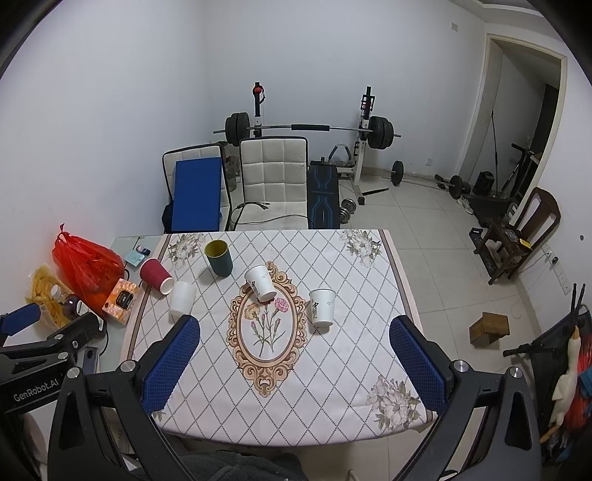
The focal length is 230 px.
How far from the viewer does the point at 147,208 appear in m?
1.099

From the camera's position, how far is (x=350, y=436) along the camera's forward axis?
0.395 m

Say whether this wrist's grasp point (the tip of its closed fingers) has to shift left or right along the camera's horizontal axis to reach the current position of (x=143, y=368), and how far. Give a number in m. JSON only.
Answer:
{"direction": "left", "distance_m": 0.058}

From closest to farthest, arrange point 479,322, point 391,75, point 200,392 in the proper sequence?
point 200,392 → point 479,322 → point 391,75

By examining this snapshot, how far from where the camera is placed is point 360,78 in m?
1.670

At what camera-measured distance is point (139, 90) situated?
2.514 feet

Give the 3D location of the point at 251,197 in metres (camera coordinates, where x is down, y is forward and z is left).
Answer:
(-0.348, 1.432, 0.276)

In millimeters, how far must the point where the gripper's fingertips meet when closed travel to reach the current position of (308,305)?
527

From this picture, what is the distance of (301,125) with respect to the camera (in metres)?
1.827

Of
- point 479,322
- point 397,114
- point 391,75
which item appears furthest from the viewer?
point 397,114

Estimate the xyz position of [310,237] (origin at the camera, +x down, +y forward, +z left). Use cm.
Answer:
(-4.9, 82.2, -5.9)

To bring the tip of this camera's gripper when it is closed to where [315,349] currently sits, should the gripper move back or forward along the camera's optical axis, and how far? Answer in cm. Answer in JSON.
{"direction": "forward", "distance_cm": 42.7}

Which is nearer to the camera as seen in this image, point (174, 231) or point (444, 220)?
point (174, 231)

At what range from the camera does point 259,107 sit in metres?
1.867

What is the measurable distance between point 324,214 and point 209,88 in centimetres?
166.6

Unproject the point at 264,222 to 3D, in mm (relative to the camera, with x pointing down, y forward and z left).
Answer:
(-167, 1333, 174)

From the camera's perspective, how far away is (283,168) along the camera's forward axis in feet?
4.335

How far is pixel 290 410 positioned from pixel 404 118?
267.5 cm

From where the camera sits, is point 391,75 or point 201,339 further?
point 391,75

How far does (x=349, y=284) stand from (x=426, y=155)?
2.548 m

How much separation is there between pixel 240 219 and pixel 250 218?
0.195ft

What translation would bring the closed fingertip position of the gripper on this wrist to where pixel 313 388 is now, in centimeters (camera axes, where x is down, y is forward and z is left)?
(29.8, 35.7, -4.7)

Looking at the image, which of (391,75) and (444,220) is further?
(444,220)

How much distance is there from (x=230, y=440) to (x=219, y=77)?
8.167ft

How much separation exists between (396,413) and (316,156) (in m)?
2.418

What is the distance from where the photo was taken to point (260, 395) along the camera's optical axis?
47.2 centimetres

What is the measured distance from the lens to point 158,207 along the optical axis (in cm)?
123.0
